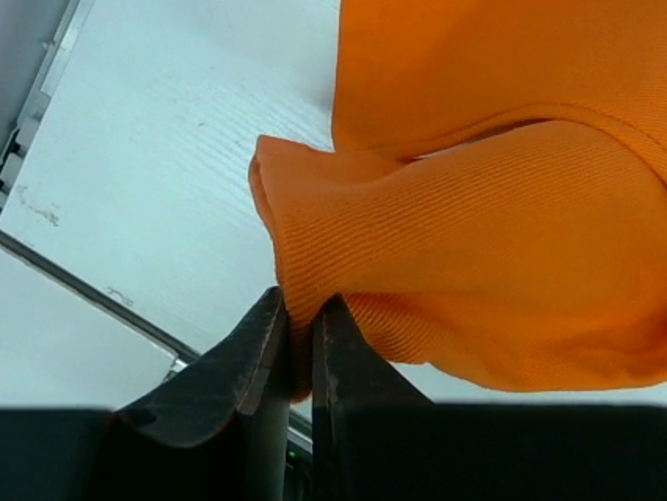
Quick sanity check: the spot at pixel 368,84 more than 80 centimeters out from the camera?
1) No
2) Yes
1
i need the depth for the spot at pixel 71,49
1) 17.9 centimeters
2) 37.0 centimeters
2
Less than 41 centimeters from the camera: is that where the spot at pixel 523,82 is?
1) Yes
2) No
1
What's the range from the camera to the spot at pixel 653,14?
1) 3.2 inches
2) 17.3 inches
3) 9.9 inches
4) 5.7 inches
3
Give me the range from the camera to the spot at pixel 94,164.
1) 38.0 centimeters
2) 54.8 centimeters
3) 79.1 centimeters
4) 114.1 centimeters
1
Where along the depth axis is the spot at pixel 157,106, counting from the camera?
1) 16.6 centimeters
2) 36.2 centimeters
2
